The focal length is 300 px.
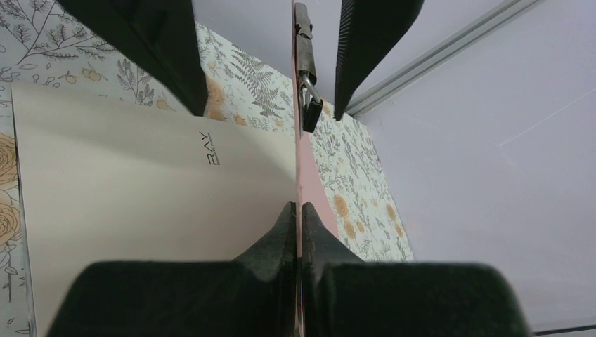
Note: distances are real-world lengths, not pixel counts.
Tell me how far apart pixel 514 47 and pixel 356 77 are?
0.637 m

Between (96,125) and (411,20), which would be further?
(96,125)

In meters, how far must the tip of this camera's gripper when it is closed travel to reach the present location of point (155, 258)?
0.138

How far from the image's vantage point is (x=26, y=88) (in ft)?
0.700

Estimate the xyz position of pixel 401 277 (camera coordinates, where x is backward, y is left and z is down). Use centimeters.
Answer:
(-3.2, -1.1, 1.1)

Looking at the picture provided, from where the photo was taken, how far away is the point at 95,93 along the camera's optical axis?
25.4 cm

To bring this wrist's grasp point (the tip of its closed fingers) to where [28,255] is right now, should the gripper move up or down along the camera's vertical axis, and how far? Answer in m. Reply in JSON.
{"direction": "down", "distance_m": 0.030}

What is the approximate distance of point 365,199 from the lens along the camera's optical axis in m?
0.577

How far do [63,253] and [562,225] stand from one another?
25.92 inches

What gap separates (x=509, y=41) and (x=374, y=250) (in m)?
0.490

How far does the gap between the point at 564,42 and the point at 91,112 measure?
725mm

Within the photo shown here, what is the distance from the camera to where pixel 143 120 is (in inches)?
10.77

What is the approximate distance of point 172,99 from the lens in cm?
31.7

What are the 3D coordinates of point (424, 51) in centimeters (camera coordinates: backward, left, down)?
(-65.5, -26.7, -26.1)

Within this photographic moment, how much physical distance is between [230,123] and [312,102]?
0.260 meters

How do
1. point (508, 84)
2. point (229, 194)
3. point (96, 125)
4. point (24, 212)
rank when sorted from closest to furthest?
point (24, 212), point (96, 125), point (229, 194), point (508, 84)

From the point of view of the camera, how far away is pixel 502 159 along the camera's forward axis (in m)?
0.567

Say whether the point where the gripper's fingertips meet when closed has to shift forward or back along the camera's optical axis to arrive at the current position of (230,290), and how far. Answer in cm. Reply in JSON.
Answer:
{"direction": "back", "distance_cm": 11.8}

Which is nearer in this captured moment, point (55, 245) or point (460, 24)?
point (55, 245)

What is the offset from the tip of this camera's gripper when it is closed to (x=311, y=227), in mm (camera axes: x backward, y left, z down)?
(42, -5, 1)

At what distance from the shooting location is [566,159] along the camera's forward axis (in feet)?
1.664

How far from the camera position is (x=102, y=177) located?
0.225m

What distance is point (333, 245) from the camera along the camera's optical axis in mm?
90

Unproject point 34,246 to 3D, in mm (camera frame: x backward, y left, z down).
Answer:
(-177, 157, 44)

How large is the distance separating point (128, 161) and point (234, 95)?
7.49 inches

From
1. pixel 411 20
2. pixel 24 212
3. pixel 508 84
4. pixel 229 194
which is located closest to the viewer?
pixel 411 20

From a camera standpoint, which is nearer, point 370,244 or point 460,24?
point 370,244
